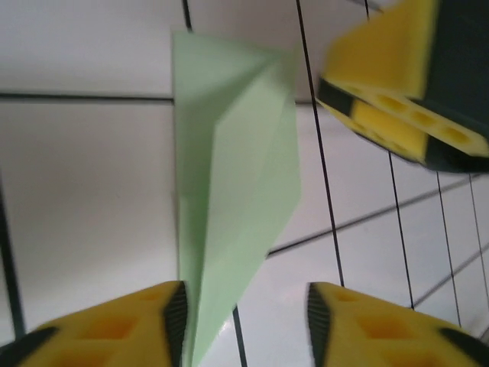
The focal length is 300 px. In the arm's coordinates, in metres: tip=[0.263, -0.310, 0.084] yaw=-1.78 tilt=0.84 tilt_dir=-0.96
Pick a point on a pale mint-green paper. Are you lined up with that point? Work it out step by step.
Pale mint-green paper: at (238, 179)
Spot straight below the gripper: (157, 266)
Offset right in the picture ~ 0.050 m
Offset up in the picture ~ 0.048 m
Picture right, in the arm's axes = (cos(yaw), sin(yaw)) = (cos(-1.78), sin(-1.78)) = (-0.208, -0.978)
Picture up, in the arm's axes = (-sin(yaw), cos(yaw)) = (0.978, -0.208)
Move = offset right * picture right + offset up * picture up = 0.050 * (-0.208, -0.978) + 0.048 * (0.978, -0.208) = (0.037, -0.059) m
Goal = tip + move = (0.263, -0.310) + (0.037, -0.059) = (0.300, -0.369) m
Distance to move = sqrt(0.037**2 + (-0.059)**2) = 0.070 m
Lined up (within 0.02 m)? 0.070 >= 0.02, so no
